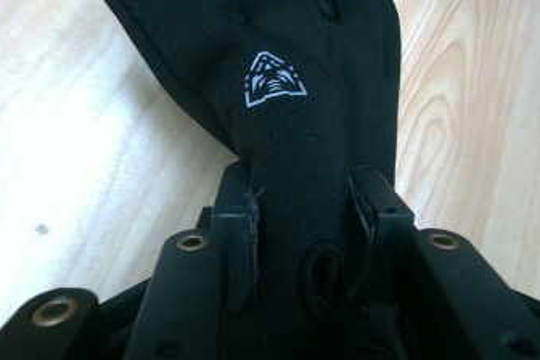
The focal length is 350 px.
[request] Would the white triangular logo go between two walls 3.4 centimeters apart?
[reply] Yes.
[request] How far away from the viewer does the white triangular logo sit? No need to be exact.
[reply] 9 centimeters.
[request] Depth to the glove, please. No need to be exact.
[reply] 9 centimeters.
